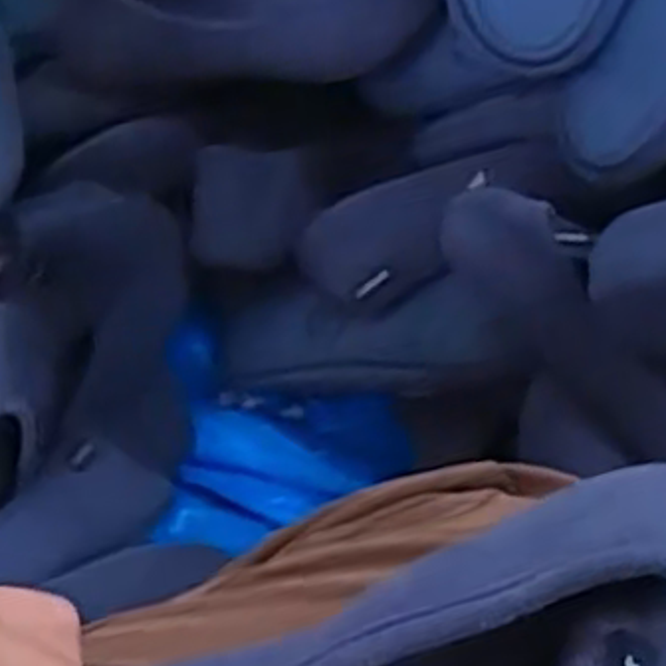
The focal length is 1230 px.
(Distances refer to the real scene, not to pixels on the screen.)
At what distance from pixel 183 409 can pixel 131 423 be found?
3.7 centimetres

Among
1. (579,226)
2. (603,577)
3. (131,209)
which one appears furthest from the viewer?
(131,209)

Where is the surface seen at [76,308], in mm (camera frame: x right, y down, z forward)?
(-159, -15, 781)

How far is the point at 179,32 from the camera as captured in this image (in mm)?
788

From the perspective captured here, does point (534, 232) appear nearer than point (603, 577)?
No

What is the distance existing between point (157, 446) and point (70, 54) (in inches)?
10.43

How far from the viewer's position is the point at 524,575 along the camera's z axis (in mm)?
264

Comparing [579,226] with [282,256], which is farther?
[282,256]

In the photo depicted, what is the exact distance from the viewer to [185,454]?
2.785 ft

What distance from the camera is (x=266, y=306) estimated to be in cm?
78.9

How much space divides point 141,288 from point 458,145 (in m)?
0.220

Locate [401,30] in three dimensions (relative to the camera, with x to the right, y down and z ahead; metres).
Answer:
(0.041, -0.179, 0.748)

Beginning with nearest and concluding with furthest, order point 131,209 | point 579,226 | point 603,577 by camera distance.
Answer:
point 603,577 → point 579,226 → point 131,209

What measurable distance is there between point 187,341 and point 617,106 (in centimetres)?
33.4

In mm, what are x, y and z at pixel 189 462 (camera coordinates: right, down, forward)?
(-98, 89, 842)

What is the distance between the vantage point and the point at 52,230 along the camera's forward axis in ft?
2.479

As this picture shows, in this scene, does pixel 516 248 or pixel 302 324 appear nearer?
pixel 516 248

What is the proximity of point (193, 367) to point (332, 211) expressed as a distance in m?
0.156

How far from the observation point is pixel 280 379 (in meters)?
0.786

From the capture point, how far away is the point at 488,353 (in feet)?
2.325

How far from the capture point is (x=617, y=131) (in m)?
0.652

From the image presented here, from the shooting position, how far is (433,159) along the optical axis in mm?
764

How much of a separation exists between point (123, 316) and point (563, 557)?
571 mm
